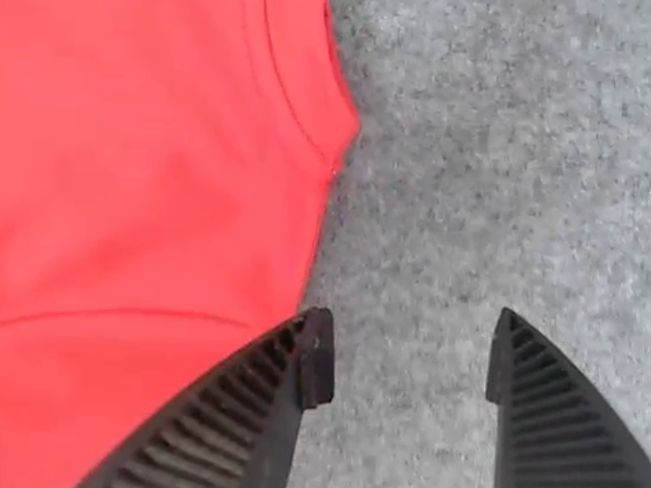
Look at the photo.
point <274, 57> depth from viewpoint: 21.6 centimetres
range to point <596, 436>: 9.0 centimetres
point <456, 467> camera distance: 24.4 centimetres
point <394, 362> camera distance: 23.6 centimetres
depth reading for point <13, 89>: 20.7 centimetres
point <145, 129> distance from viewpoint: 21.4 centimetres
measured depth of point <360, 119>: 22.3 centimetres
